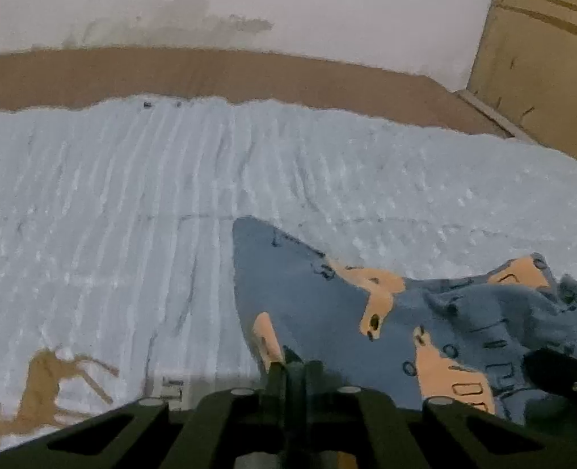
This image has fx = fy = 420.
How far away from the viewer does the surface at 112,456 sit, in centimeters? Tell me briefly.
The z-distance from the camera to the surface at 112,456 is 7 cm.
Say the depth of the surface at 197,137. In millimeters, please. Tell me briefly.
Looking through the camera, the surface at 197,137 is about 501 mm away.
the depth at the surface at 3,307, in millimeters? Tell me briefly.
Looking through the camera, the surface at 3,307 is about 240 mm away.
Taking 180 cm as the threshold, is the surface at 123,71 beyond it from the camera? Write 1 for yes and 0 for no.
0
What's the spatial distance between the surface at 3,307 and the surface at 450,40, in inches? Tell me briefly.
The Euclidean distance from the surface at 3,307 to the surface at 450,40 measures 60 in.
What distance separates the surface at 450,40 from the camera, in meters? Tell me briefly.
Seen from the camera, the surface at 450,40 lies at a depth of 1.32 m.
